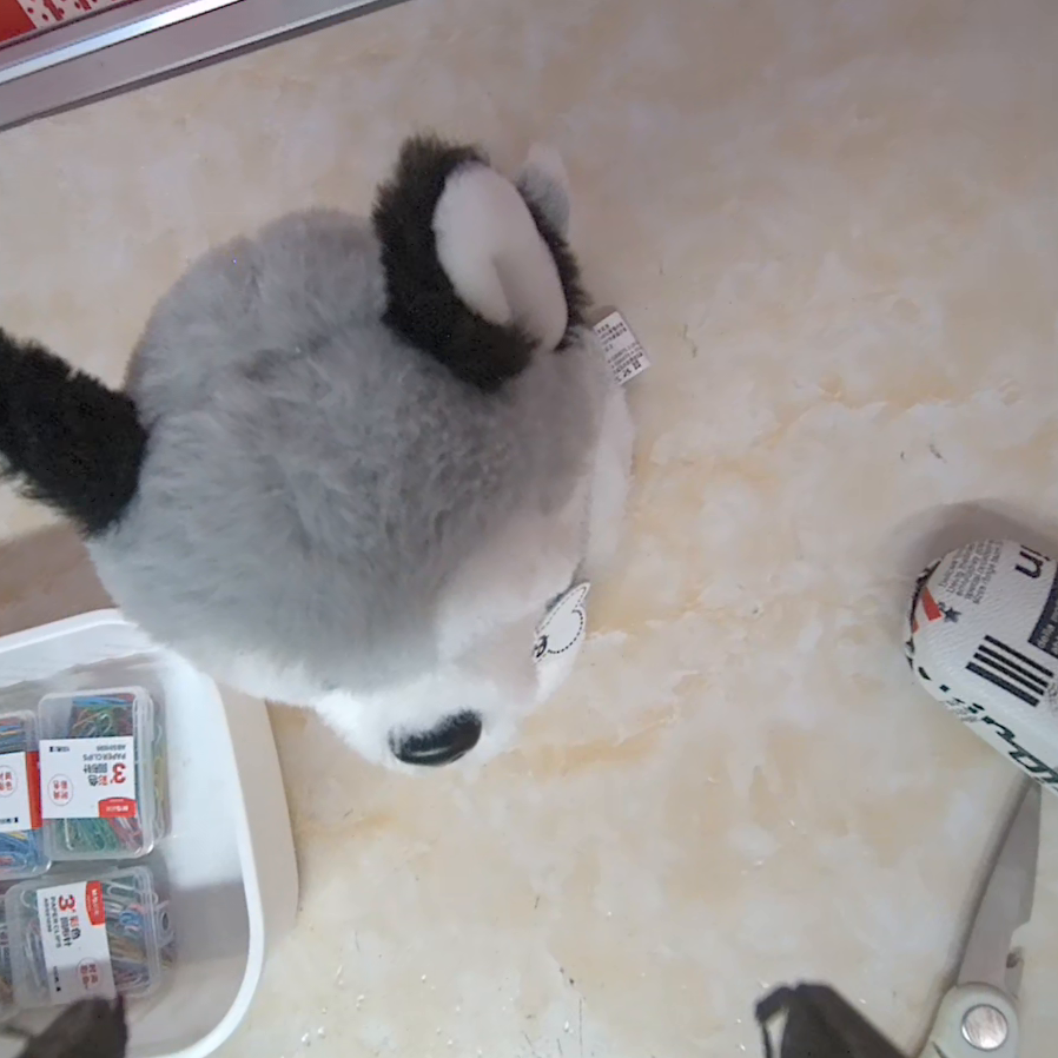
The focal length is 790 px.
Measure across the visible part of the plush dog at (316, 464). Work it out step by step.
Actual size ≈ 11.2 cm
Edges: (226, 245), (441, 764)
Size in pixels = √((441 − 226)² + (764 − 245)²) = 562 px
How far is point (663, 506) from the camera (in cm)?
33.3
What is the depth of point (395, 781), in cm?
35.2
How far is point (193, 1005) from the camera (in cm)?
33.0
